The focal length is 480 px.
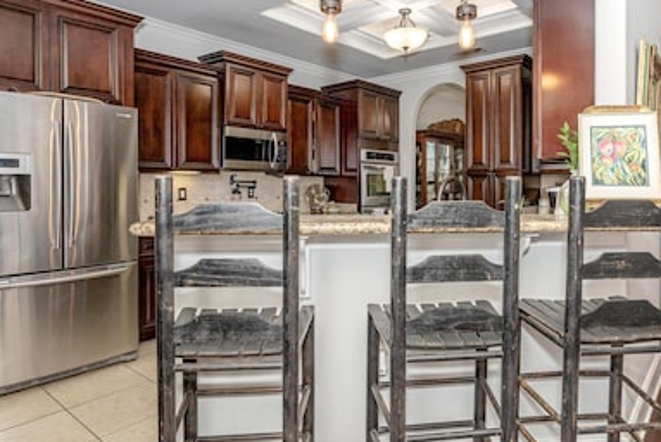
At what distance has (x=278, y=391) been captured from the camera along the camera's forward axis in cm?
183

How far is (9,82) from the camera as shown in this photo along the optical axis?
10.8ft

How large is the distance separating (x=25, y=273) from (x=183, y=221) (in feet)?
7.73

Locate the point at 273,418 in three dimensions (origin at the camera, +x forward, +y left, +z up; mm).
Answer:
(1930, 207, -758)

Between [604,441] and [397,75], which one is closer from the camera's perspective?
[604,441]

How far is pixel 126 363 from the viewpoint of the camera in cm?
372

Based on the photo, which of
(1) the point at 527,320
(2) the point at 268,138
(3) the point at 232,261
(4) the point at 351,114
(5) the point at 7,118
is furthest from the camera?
(4) the point at 351,114

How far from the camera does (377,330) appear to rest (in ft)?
5.68

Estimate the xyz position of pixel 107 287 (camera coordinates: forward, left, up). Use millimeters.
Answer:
(3551, 1531, -452)

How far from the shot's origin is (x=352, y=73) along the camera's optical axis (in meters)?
6.38

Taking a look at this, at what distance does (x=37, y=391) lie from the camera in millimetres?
3275

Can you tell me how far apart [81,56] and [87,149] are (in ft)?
2.43

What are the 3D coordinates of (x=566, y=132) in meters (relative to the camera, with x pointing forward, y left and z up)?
(2.11, -1.11, 0.41)

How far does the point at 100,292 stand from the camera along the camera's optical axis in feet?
11.5

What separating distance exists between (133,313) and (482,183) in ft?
11.6

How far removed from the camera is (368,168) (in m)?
5.87

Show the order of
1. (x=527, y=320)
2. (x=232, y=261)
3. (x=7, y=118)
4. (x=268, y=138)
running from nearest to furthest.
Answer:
(x=232, y=261)
(x=527, y=320)
(x=7, y=118)
(x=268, y=138)

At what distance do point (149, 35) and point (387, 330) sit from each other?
161 inches

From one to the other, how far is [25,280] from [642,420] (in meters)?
3.60

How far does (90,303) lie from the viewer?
347 centimetres

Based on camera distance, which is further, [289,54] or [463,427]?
[289,54]

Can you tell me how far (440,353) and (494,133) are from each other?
380cm

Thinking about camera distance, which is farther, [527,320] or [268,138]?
[268,138]
